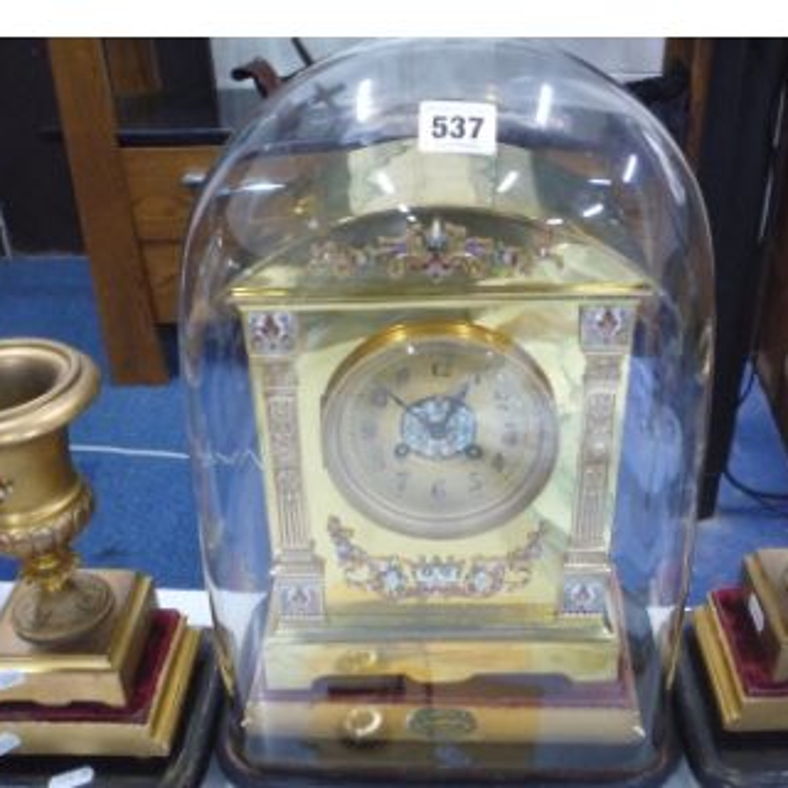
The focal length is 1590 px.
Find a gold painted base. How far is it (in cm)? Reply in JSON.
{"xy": [102, 732], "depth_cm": 90.4}
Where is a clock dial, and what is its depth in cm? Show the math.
Position in the image: (439, 429)
Edges: (323, 424), (557, 434)
Apparent size = √((557 - 323)² + (434 - 424)²) = 234 px
Real size ≈ 12.9 cm
Distance = focal length · real size / apparent size = 1590 · 12.9 / 234 = 87.7 cm
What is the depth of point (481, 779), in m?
0.910
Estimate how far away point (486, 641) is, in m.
0.922
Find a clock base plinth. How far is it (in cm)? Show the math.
Position in the image: (459, 739)
Edges: (217, 744), (671, 735)
Apparent size = √((671 - 217)² + (744 - 735)²) = 454 px
Real size ≈ 26.4 cm
Distance = focal length · real size / apparent size = 1590 · 26.4 / 454 = 92.5 cm
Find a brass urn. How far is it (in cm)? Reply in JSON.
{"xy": [16, 469], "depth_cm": 84.3}
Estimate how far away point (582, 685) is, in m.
0.923
